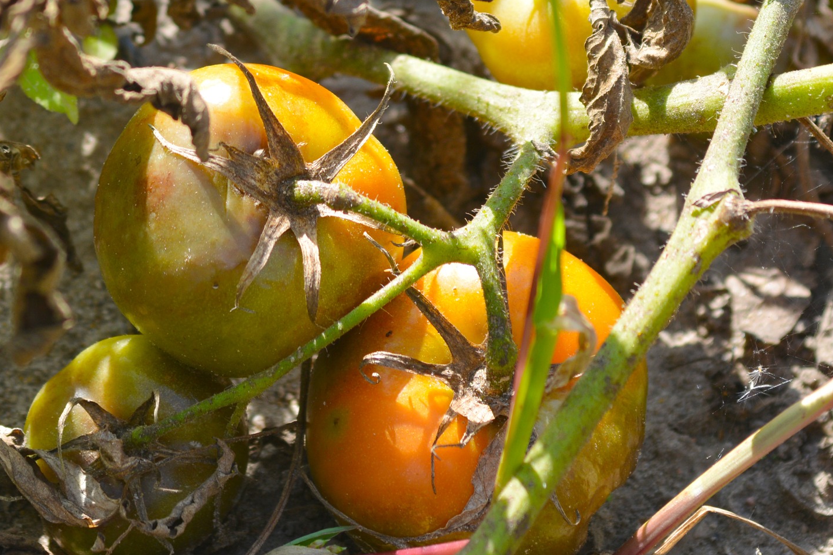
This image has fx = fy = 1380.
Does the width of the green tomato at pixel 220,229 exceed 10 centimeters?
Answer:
No.
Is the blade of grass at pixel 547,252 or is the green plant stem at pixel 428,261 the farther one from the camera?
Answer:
The green plant stem.
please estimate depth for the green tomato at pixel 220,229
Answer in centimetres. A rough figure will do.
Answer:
28 centimeters.
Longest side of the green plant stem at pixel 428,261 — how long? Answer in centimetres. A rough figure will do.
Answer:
10 centimeters.
